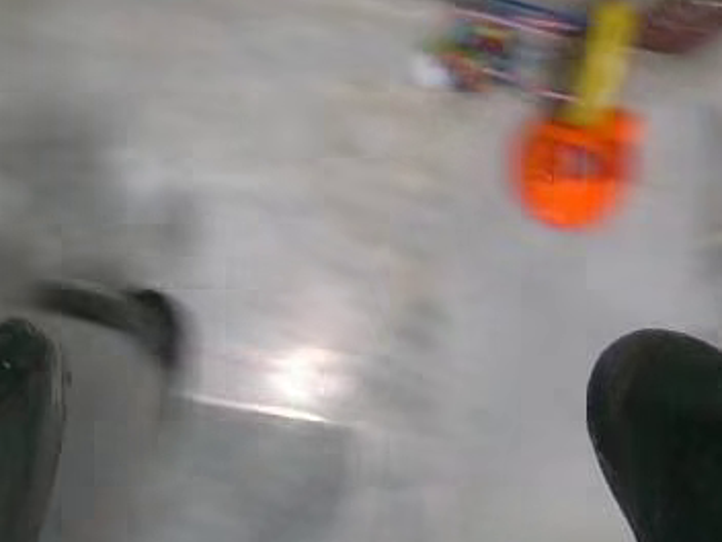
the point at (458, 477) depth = 64.3 centimetres
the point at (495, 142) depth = 64.5 centimetres
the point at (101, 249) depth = 60.2 centimetres
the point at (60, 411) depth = 10.1 centimetres
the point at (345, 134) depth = 62.9 centimetres
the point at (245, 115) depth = 61.8 centimetres
